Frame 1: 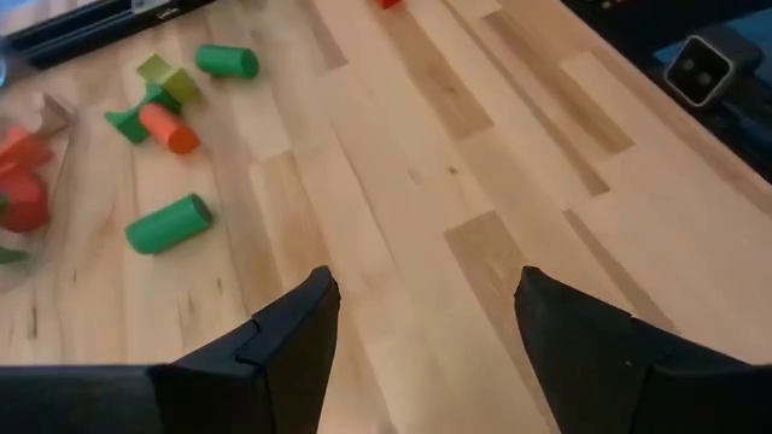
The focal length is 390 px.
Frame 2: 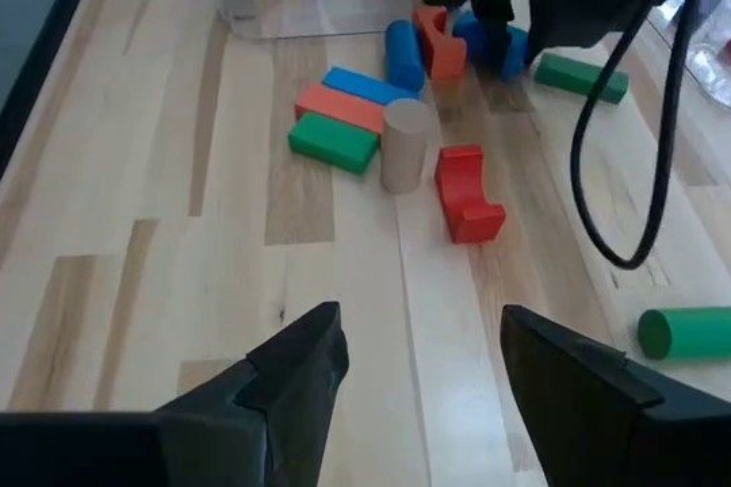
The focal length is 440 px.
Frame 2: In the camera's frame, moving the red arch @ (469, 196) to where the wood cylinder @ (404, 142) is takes 2 inches to the left, 1 inch up and 1 inch back.
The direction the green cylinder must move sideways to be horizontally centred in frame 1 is right.
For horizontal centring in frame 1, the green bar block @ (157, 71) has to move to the right.
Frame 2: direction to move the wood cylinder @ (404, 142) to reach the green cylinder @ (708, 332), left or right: right
